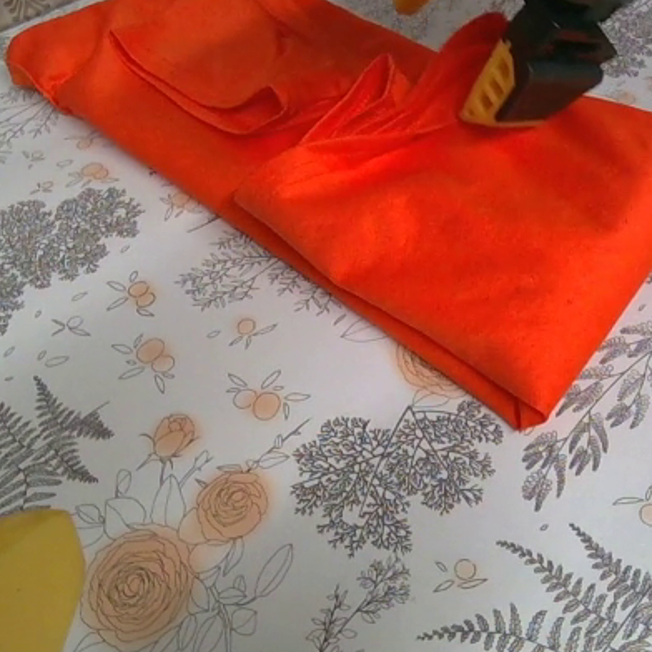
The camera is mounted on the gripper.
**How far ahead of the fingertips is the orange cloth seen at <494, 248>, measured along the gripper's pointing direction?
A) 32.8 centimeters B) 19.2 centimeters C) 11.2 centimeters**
B)

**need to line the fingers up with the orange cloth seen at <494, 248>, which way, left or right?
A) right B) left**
A)

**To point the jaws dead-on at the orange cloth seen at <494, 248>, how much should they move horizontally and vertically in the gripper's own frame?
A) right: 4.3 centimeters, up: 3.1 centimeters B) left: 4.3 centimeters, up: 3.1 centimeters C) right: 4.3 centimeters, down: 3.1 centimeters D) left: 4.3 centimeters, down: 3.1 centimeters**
C)

